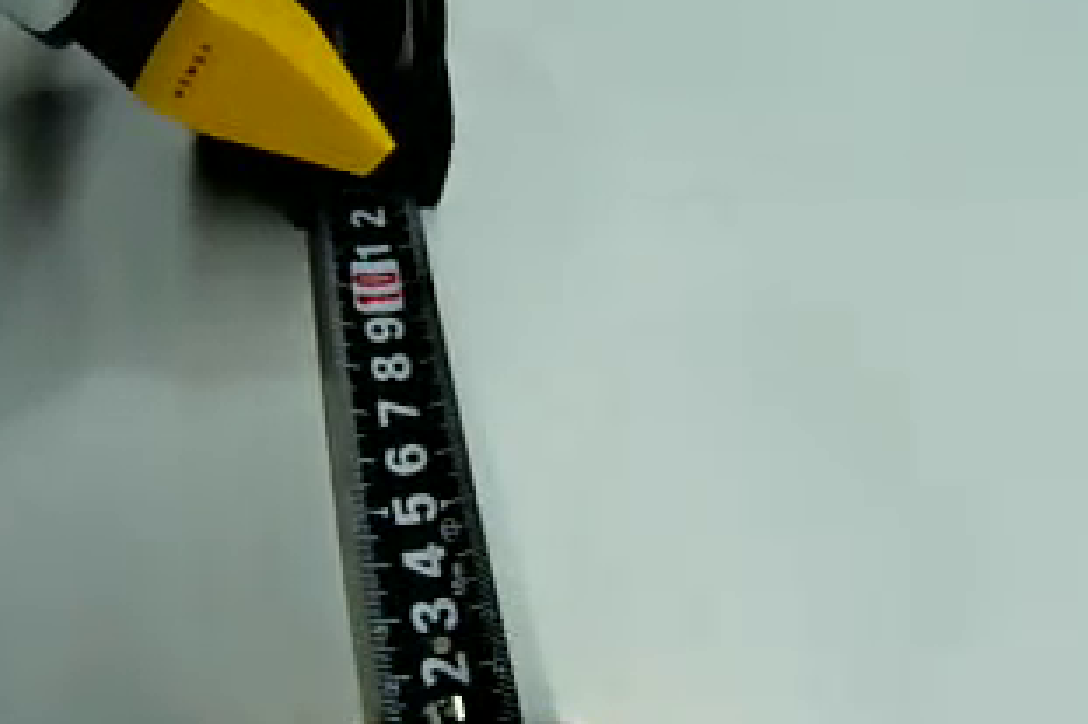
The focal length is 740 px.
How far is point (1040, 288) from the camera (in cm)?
17.8
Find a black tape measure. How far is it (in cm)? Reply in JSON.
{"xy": [428, 606], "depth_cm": 11.6}
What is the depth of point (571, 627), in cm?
13.7
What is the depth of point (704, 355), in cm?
16.4
